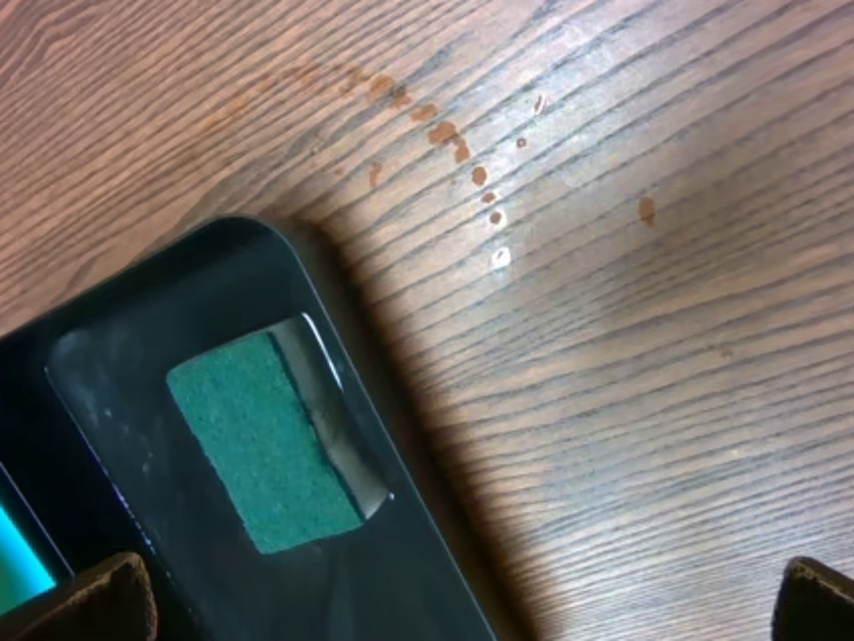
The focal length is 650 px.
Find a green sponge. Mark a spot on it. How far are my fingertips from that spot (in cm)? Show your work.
Where the fingertips would meet: pixel (459, 592), depth ≈ 9.5 cm
Green sponge: pixel (236, 396), depth ≈ 26.4 cm
Ahead = object depth − fingertip depth = 26.4 − 9.5 = 16.9 cm
Right of the fingertips ≈ -9.1 cm
Down from the fingertips ≈ -1.7 cm
Total distance = √(ahead² + right² + down²) = √(16.9² + (-9.1)² + (-1.7)²) = 19.3 cm
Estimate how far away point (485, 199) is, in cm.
24.9
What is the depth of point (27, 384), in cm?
31.1
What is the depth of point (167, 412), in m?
0.313
